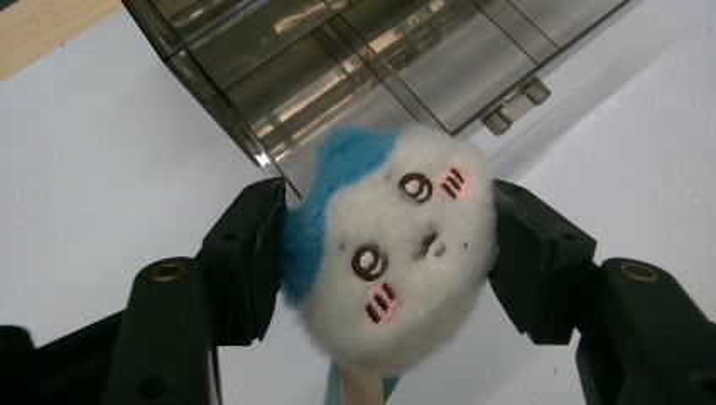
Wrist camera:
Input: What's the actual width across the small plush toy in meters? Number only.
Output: 0.048
